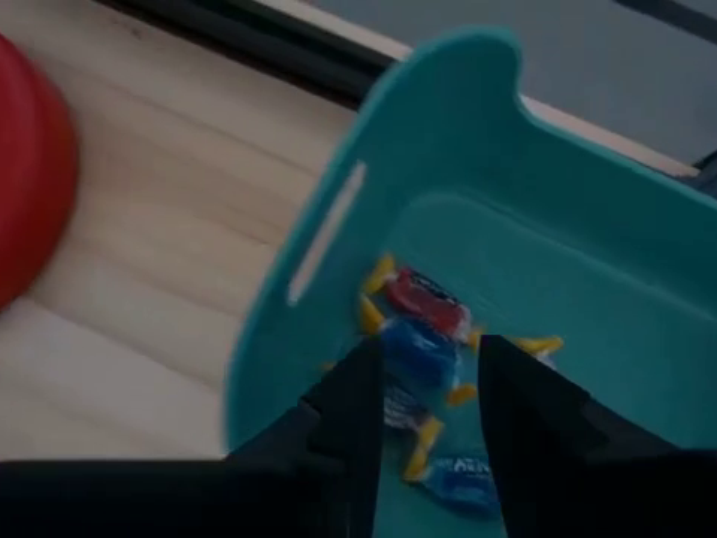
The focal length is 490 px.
The camera is separated from point (347, 447) by 62 millimetres.
Point (203, 159) is at a depth of 212 millimetres.
Of the two, point (171, 100) and point (448, 347), the one nearest the camera is point (448, 347).
